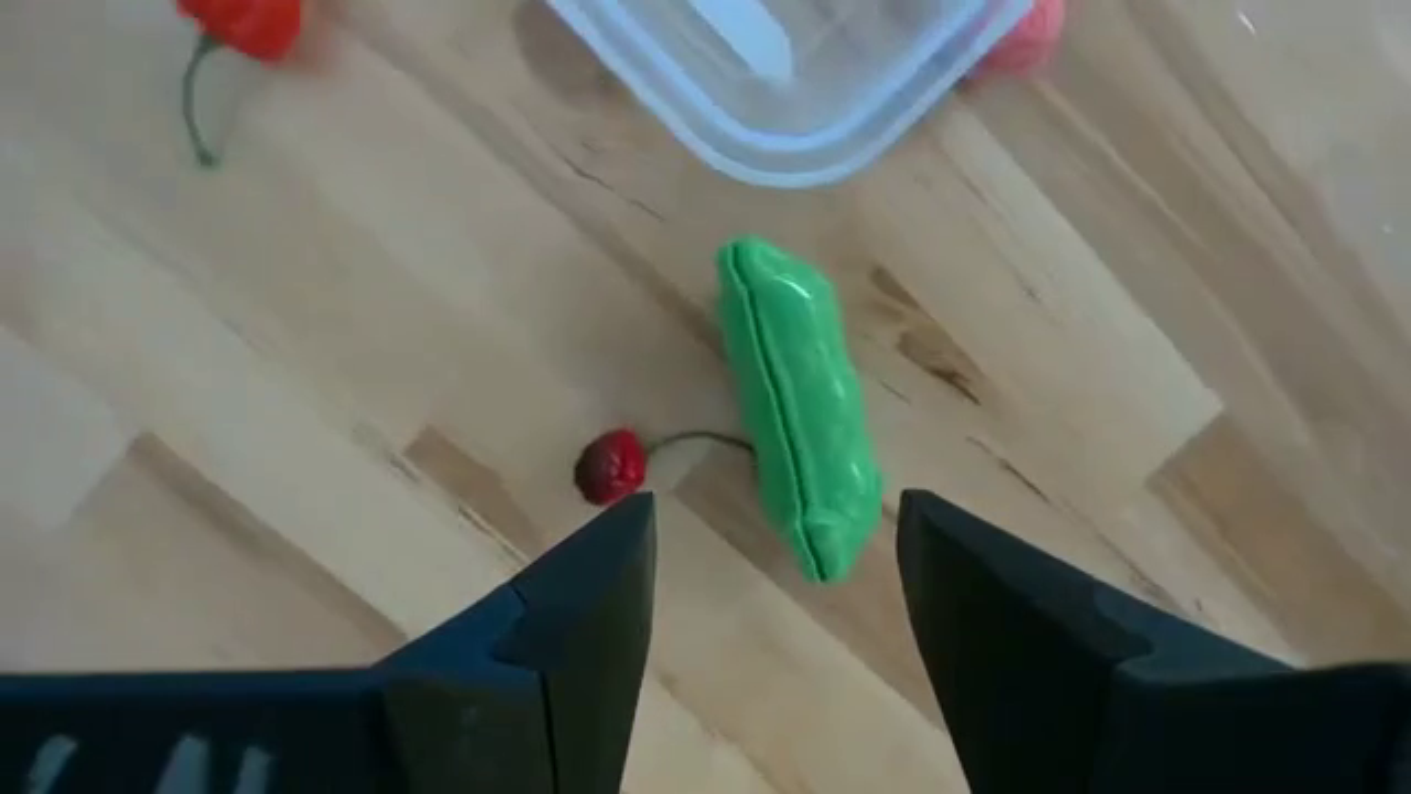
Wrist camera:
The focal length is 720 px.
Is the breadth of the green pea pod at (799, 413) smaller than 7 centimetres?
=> Yes.
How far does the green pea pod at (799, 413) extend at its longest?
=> It's about 9.1 centimetres long.
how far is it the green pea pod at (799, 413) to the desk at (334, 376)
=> Around 13.0 centimetres.
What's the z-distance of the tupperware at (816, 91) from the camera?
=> Looks like 18.6 centimetres.
